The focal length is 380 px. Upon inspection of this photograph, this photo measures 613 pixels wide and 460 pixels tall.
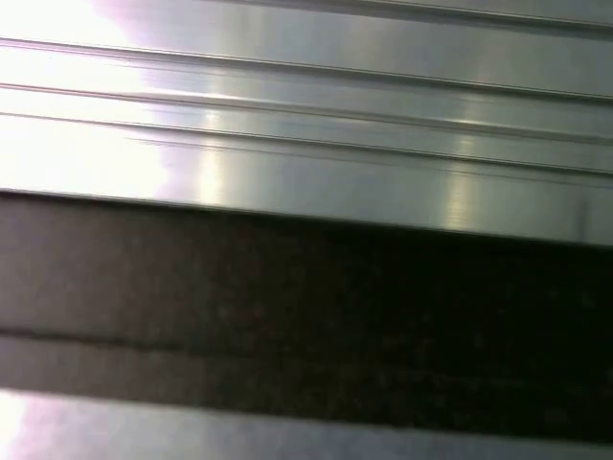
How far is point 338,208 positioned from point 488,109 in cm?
9.4

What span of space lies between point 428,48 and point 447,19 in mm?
19

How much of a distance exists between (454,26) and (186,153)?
15.7 cm

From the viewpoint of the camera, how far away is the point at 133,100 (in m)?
0.201

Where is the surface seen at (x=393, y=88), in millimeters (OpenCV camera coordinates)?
(46, -77, 199)

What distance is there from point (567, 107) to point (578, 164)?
31 mm

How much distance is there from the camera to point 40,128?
201 mm

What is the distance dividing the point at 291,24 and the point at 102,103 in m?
0.109

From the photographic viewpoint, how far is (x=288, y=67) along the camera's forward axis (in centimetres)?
20.0

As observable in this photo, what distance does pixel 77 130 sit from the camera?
0.200 meters

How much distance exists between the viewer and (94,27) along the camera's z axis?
202 mm

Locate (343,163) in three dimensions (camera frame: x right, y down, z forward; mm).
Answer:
(20, -38, 198)

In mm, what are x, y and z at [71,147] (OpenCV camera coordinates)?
(-124, -47, 200)

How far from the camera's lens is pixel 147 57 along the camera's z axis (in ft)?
0.661

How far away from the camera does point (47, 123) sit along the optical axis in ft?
0.659

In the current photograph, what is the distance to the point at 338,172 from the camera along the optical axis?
7.79 inches

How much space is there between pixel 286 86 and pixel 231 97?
0.030 m

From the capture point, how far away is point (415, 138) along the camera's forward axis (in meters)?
0.198
